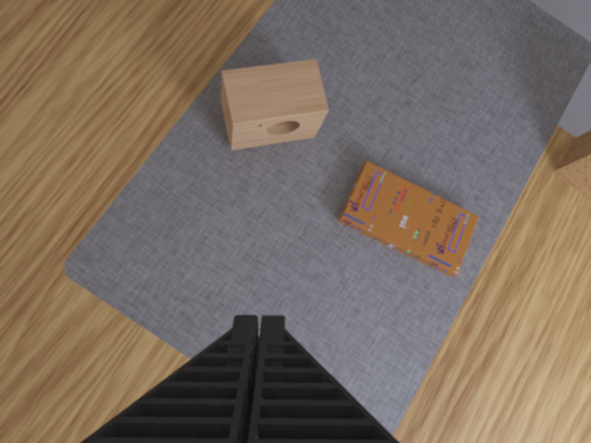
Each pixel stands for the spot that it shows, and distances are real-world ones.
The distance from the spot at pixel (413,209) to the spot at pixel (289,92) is 151 mm.
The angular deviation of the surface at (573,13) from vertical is 0°.
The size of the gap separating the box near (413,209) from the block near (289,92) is 51 mm.
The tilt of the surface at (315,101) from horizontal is 0°.
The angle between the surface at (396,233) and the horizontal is 0°.
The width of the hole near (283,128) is 29 mm.
